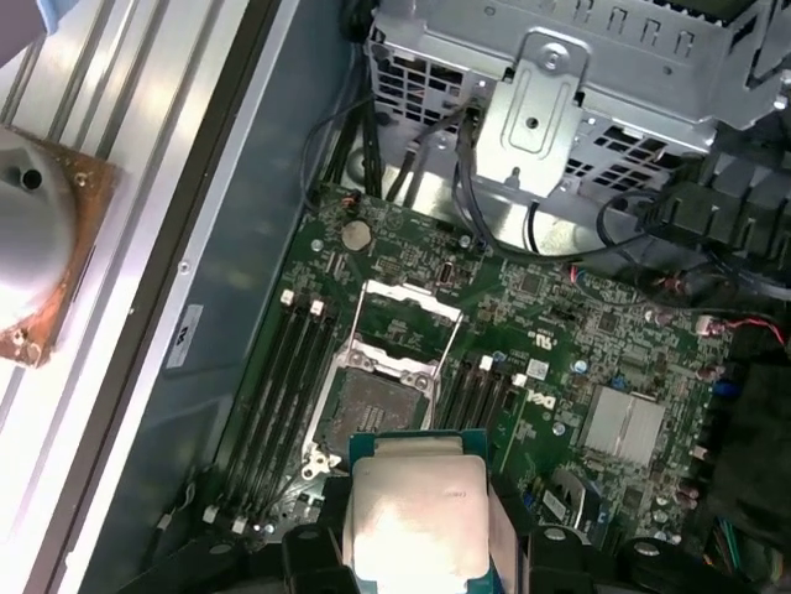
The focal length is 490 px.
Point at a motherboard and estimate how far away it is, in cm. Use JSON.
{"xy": [399, 327], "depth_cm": 33.2}
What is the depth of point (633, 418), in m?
0.319
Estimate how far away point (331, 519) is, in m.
0.123
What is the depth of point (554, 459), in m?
0.326
